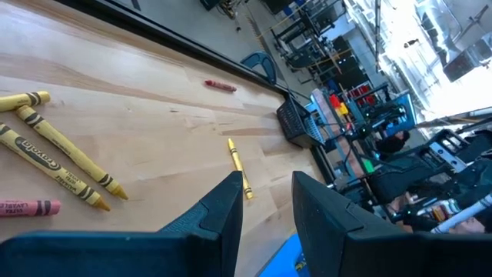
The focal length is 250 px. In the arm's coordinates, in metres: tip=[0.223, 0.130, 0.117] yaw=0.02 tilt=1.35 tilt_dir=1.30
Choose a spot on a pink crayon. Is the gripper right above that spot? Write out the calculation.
Pink crayon: pixel (14, 208)
Going straight down, the gripper lands at: (101, 266)
Offset right in the image ≈ -0.063 m
Offset up in the image ≈ 0.008 m
Image right, in the arm's axes = (cos(yaw), sin(yaw)) = (cos(0.02), sin(0.02)) = (1.000, 0.020)
Image up, in the arm's axes = (-sin(yaw), cos(yaw)) = (-0.020, 1.000)
Move = offset right × image right + offset up × image up = -0.063 × (1.000, 0.020) + 0.008 × (-0.020, 1.000) = (-0.063, 0.007) m
New position = tip + move = (0.223, 0.130) + (-0.063, 0.007) = (0.160, 0.137) m
Length of the move = √((-0.063)² + 0.007²) = 0.063 m
Lined up (within 0.02 m)? 0.063 ≥ 0.02, so no
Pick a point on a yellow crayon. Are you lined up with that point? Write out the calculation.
Yellow crayon: pixel (16, 142)
Going straight down, the gripper lands at: (101, 266)
Offset right in the image ≈ -0.084 m
Offset up in the image ≈ 0.043 m
Image right, in the arm's axes = (cos(yaw), sin(yaw)) = (cos(0.02), sin(0.02)) = (1.000, 0.020)
Image up, in the arm's axes = (-sin(yaw), cos(yaw)) = (-0.020, 1.000)
Move = offset right × image right + offset up × image up = -0.084 × (1.000, 0.020) + 0.043 × (-0.020, 1.000) = (-0.085, 0.041) m
New position = tip + move = (0.223, 0.130) + (-0.085, 0.041) = (0.138, 0.171) m
Length of the move = √((-0.085)² + 0.041²) = 0.094 m
Lined up (within 0.02 m)? 0.094 ≥ 0.02, so no
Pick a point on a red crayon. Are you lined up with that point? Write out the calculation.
Red crayon: pixel (211, 83)
Going straight down, the gripper lands at: (101, 266)
Offset right in the image ≈ 0.043 m
Offset up in the image ≈ 0.302 m
Image right, in the arm's axes = (cos(yaw), sin(yaw)) = (cos(0.02), sin(0.02)) = (1.000, 0.020)
Image up, in the arm's axes = (-sin(yaw), cos(yaw)) = (-0.020, 1.000)
Move = offset right × image right + offset up × image up = 0.043 × (1.000, 0.020) + 0.302 × (-0.020, 1.000) = (0.037, 0.303) m
New position = tip + move = (0.223, 0.130) + (0.037, 0.303) = (0.260, 0.433) m
Length of the move = √(0.037² + 0.303²) = 0.305 m
Lined up (within 0.02 m)? 0.305 ≥ 0.02, so no
